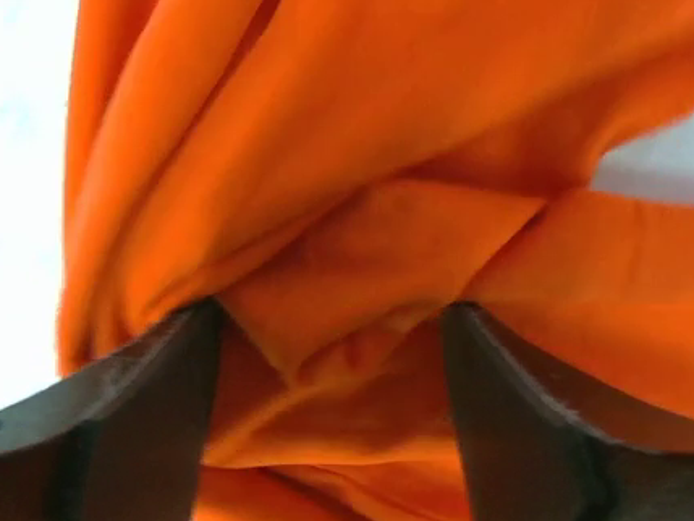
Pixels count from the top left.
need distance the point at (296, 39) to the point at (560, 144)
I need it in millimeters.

59

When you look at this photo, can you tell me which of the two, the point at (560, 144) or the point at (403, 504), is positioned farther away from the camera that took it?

point at (403, 504)

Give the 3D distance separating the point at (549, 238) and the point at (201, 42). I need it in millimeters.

79

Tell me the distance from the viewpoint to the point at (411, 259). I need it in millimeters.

129

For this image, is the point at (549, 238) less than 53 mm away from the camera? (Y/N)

N

